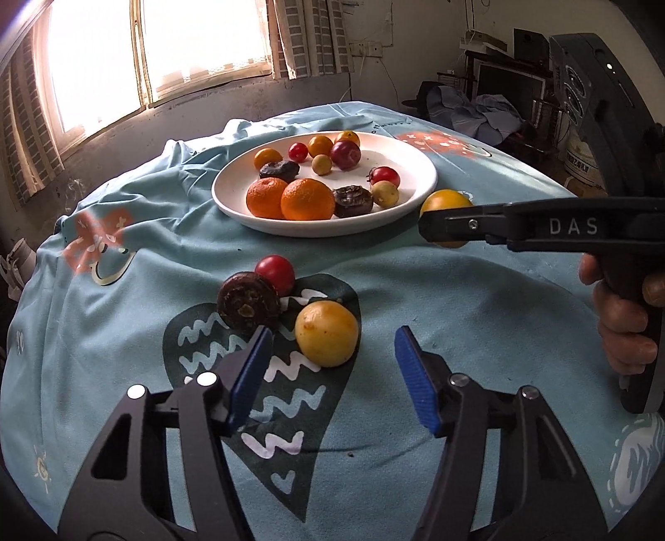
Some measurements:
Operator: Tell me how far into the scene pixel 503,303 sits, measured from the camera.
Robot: 6.1 inches
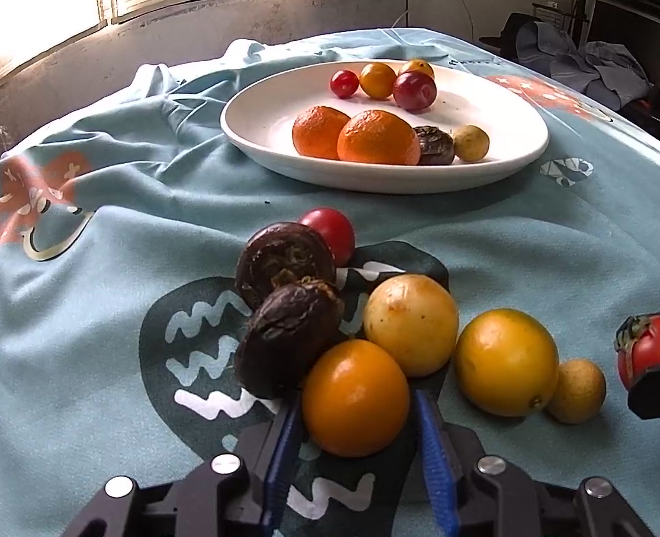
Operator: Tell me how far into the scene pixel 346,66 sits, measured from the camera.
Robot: 13.9 inches
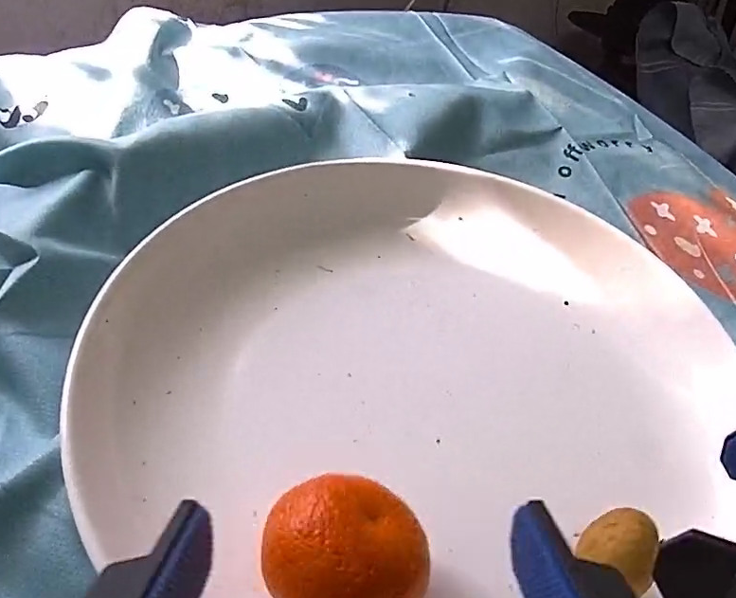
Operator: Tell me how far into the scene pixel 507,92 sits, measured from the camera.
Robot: 14.7 inches
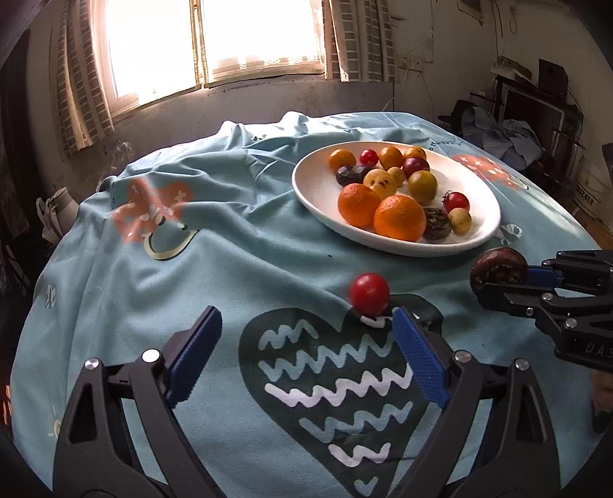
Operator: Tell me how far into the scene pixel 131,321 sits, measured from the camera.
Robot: 6.1 inches
